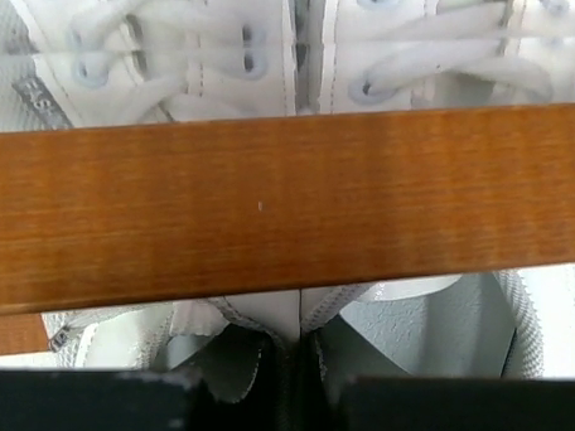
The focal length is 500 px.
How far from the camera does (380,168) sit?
87mm

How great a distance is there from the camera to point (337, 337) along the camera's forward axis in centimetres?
9.8

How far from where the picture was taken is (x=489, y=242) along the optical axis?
0.271 feet

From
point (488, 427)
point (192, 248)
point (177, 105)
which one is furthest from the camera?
point (177, 105)

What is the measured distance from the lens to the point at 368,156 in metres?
0.088

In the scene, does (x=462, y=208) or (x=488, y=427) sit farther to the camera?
(x=462, y=208)

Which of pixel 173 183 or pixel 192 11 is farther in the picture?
pixel 192 11

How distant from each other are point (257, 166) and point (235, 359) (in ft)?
0.112

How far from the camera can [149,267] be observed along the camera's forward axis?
0.078 m

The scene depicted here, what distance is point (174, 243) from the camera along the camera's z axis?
7.9cm

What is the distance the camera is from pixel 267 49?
0.135 metres

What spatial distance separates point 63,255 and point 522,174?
7.9cm

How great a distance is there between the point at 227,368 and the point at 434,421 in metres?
0.055

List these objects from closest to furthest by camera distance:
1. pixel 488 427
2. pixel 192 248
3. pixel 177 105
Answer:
pixel 488 427 → pixel 192 248 → pixel 177 105

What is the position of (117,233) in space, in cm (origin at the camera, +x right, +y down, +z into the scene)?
(-2.7, 0.3, 7.8)

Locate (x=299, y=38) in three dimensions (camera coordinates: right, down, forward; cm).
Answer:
(0.3, -4.8, 13.6)

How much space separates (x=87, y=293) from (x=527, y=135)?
8.2 centimetres

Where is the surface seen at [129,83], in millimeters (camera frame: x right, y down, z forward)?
(-43, -35, 135)

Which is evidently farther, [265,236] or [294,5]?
[294,5]

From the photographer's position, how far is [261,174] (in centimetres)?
8.5

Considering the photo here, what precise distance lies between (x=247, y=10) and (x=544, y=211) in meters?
0.094

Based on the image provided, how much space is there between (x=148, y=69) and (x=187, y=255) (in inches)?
2.98

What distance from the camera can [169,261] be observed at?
0.079 metres
